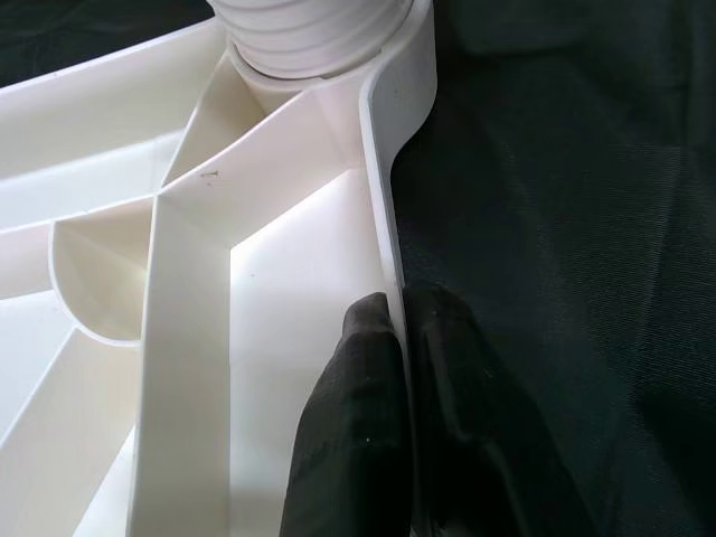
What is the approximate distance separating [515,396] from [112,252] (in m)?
0.138

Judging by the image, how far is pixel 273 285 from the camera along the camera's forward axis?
5.76 inches

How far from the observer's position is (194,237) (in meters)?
0.144

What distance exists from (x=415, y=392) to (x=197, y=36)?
145 millimetres

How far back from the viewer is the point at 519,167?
0.137m

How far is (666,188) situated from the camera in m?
0.127

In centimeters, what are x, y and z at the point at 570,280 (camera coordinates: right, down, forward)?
(5.6, 0.3, 12.2)

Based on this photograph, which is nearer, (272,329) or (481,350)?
(481,350)

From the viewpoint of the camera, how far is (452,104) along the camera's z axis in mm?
151

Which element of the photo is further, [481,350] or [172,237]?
[172,237]

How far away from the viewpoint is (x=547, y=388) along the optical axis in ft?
0.378

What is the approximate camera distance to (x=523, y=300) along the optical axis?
12.3 centimetres

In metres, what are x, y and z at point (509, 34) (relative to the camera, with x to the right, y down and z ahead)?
(0.051, -0.080, 0.154)

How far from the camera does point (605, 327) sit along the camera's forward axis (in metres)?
0.116

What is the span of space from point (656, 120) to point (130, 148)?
0.195 m

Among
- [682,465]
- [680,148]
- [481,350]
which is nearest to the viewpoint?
[481,350]

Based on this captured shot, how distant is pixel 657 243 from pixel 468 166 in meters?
0.056

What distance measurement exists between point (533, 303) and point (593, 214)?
3.2cm

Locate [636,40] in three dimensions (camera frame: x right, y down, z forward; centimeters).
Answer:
(8.8, -7.3, 14.4)

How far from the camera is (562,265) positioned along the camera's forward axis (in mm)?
123

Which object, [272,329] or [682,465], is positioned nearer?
[682,465]

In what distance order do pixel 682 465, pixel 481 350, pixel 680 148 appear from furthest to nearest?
pixel 680 148 → pixel 682 465 → pixel 481 350

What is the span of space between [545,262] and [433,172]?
44mm
